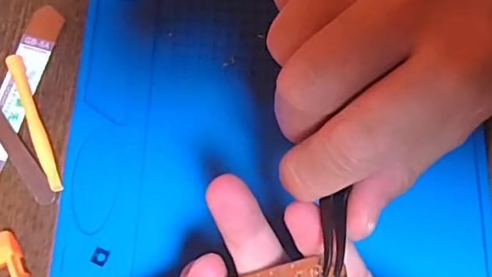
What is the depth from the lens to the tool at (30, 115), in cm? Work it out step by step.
Edge pixels: (11, 54), (58, 194)
True size across the view: about 8.3 cm
Size in the image = sqrt((58 - 11)^2 + (194 - 54)^2) = 148 px
Focal length: about 510 px
Distance from the camera = focal length * true size / size in the image = 510 * 8.3 / 148 = 28.6 cm
